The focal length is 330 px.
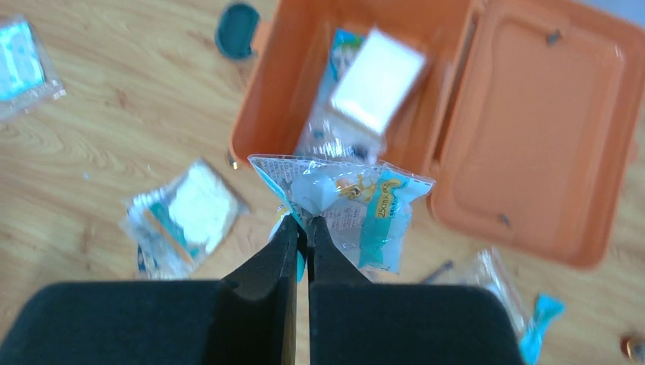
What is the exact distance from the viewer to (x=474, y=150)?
0.27m

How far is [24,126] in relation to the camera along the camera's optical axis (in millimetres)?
420

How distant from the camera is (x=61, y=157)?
41.1 cm

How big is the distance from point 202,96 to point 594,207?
0.42 m

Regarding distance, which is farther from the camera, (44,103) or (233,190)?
(44,103)

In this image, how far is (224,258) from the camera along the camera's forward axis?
38.0 centimetres

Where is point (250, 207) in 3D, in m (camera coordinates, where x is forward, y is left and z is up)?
(0.383, 0.080, -0.032)

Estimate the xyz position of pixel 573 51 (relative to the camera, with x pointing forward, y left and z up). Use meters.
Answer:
(0.296, -0.232, 0.118)

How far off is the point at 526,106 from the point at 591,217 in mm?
111

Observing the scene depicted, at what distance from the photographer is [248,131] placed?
0.28m

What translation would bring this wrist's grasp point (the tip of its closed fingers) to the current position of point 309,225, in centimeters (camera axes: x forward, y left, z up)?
(-2.0, -0.2, 0.2)

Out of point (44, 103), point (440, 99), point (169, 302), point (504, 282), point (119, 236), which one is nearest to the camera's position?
point (169, 302)

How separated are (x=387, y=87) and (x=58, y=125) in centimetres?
41.5

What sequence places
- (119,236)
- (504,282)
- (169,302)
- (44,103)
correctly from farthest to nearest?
1. (44,103)
2. (119,236)
3. (504,282)
4. (169,302)

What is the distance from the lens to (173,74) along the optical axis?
1.344 ft

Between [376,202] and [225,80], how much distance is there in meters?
0.32

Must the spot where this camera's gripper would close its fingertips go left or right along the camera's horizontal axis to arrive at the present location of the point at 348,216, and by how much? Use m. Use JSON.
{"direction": "right", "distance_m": 0.020}

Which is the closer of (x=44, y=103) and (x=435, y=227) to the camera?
(x=435, y=227)

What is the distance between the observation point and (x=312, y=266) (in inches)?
3.56

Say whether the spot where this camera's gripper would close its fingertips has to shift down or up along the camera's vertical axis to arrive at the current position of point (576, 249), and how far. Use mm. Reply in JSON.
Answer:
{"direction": "down", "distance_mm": 40}

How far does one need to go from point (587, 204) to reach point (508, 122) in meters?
0.10

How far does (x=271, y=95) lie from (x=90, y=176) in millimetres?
269

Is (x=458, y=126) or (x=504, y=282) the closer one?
(x=458, y=126)

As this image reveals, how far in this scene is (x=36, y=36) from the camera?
0.43 m

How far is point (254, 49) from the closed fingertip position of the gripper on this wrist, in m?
0.18

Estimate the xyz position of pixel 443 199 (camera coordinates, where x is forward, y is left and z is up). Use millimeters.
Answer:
(264, -100, -15)

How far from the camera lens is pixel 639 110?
27.5 cm
